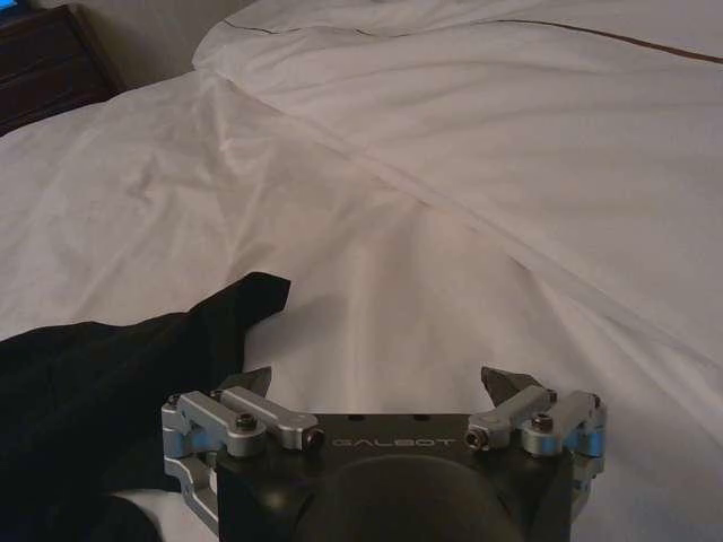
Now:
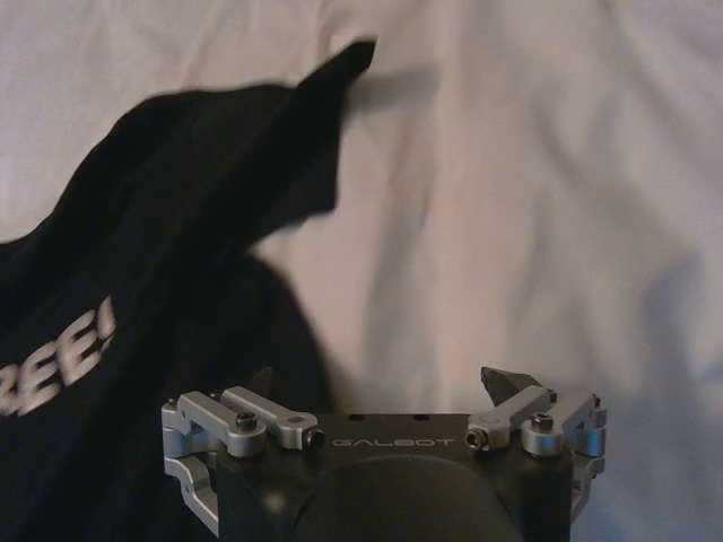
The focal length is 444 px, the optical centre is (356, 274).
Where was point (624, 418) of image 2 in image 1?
out of view
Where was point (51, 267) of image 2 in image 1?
out of view
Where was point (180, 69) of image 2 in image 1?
[83, 291]
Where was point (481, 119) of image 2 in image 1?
[398, 389]
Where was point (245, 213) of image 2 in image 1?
[87, 504]
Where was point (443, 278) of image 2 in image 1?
out of view
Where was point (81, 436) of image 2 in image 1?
out of view
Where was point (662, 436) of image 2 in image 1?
out of view
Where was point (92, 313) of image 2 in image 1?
out of view
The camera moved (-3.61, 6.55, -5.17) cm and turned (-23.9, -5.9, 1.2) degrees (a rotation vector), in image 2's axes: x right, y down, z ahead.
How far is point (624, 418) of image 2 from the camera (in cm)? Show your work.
Match in image 1: out of view, so can't triangulate
Depth by eye ~ 22.0 cm
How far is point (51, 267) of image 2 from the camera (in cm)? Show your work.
Match in image 1: out of view, so can't triangulate
Depth by eye ~ 40.2 cm
